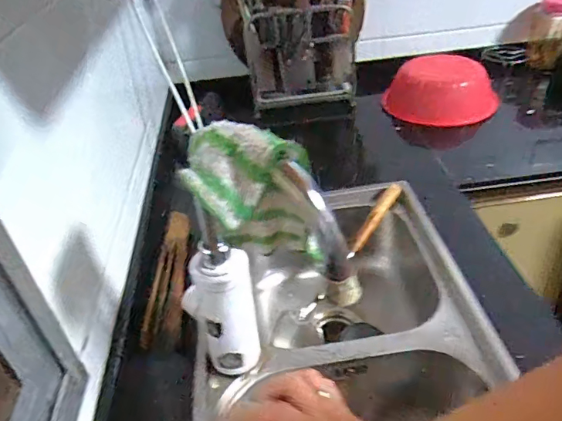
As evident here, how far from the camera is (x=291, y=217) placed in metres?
0.43

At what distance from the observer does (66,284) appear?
1.717ft

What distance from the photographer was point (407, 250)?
935mm

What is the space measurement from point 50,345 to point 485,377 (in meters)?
0.51

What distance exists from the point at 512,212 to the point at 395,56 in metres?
0.56

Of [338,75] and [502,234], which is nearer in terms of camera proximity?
[502,234]

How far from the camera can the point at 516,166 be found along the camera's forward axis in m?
1.49

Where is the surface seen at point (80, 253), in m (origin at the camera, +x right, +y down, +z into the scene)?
(-0.232, 0.050, 0.559)

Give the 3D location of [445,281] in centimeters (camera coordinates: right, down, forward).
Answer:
(25.3, 10.8, 71.8)

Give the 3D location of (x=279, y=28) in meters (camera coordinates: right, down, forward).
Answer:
(-0.002, -0.421, 1.091)

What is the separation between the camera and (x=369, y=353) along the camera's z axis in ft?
2.09

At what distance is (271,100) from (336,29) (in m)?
0.23

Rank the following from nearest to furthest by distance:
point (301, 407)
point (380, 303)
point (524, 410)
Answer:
point (524, 410) → point (301, 407) → point (380, 303)

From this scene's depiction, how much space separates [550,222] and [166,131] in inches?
32.94

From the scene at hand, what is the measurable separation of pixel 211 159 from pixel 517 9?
1.44 meters

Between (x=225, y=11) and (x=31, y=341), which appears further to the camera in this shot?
(x=225, y=11)

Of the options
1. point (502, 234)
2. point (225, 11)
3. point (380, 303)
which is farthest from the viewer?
point (225, 11)

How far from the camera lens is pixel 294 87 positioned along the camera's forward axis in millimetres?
1179

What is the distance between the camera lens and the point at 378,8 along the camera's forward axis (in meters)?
1.33

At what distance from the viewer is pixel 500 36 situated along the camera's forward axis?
1273 millimetres

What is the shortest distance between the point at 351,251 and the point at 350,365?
22.9 centimetres

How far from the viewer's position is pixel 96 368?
1.780ft

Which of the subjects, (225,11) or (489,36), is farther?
(489,36)
